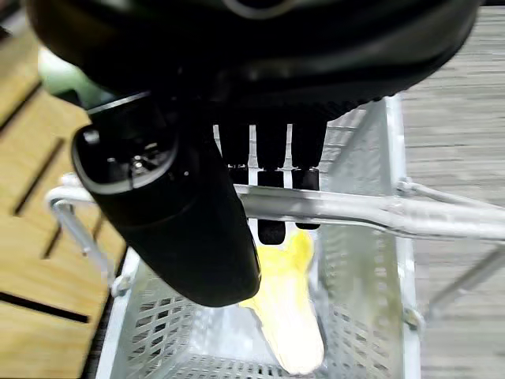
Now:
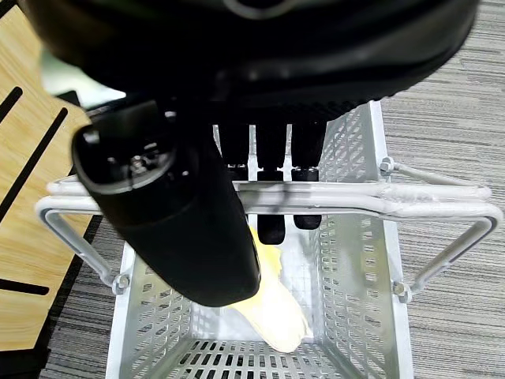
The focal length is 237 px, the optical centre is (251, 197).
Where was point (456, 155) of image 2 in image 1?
[440, 159]
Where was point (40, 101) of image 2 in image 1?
hidden
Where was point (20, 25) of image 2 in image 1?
hidden
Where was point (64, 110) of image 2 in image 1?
hidden
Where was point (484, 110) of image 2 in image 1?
[456, 118]
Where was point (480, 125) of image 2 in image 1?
[456, 131]
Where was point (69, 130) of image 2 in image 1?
hidden
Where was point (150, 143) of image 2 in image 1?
on the gripper
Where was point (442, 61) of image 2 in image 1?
on the gripper
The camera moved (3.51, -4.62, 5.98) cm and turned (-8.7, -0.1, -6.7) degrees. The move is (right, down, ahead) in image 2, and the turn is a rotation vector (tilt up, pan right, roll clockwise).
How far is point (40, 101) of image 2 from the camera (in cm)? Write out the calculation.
In image 1: hidden, so can't triangulate
Depth by eye ≈ 46.2 cm
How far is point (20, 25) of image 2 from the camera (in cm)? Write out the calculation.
In image 1: hidden, so can't triangulate
Depth by eye ≈ 41.0 cm
